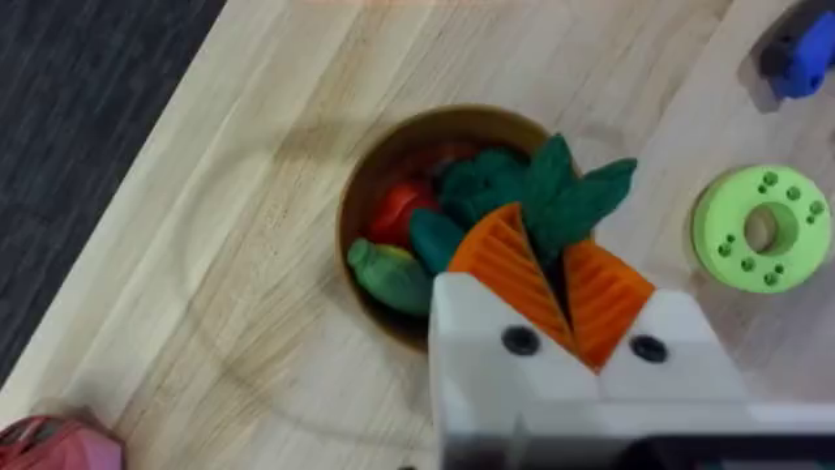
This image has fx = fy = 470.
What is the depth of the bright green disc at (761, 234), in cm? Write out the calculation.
True size: about 9.0 cm
Endpoints: (761, 166), (761, 291)
Size in pixels = 291 - 166 = 125 px
Depth = focal length * true size / size in pixels = 470 * 9.0 / 125 = 33.8 cm
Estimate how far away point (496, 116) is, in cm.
28.4
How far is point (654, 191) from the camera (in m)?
0.361
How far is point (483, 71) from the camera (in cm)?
36.9
